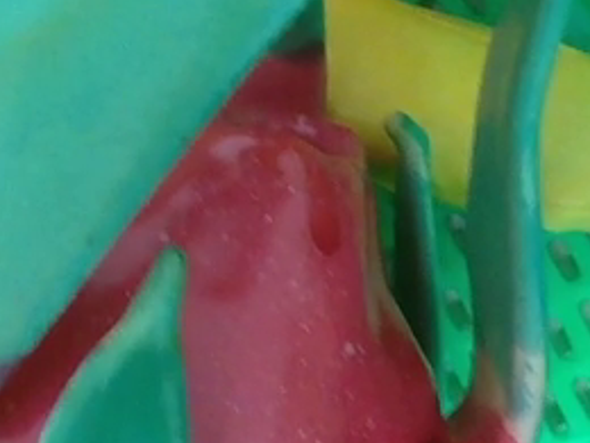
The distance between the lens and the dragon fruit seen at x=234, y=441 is 8.4 cm.
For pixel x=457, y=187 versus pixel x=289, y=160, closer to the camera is pixel x=289, y=160.
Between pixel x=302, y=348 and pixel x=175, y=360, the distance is 1.8 cm.
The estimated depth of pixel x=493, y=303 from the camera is 9.6 cm.
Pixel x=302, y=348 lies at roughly 9.1 cm from the camera.
